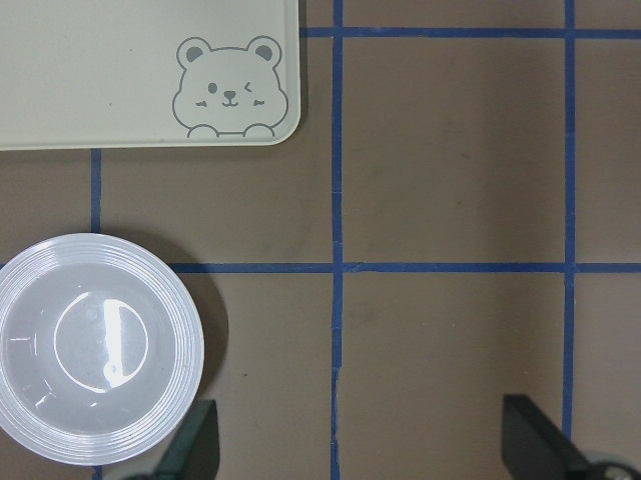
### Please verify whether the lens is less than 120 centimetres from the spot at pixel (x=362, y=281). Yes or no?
yes

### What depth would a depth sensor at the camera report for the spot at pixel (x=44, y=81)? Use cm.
47.1

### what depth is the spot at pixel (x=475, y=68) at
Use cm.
47.7

